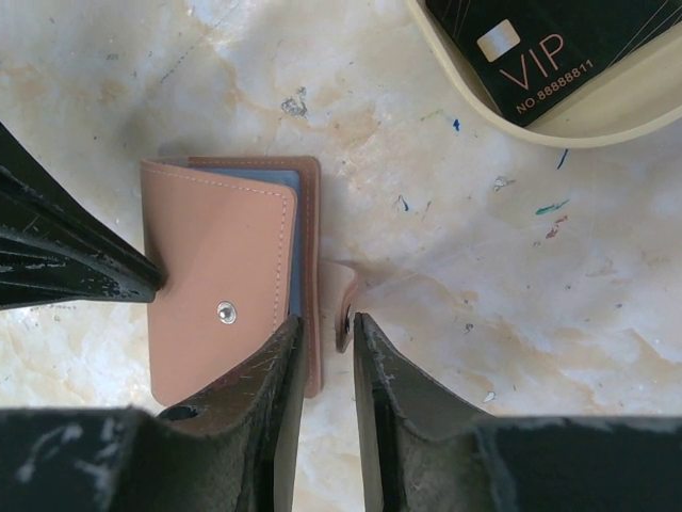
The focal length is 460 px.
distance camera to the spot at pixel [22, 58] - 21.2 centimetres
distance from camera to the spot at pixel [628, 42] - 13.7 centimetres
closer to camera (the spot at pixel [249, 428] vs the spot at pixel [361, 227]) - the spot at pixel [249, 428]
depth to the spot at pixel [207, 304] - 18.2 centimetres
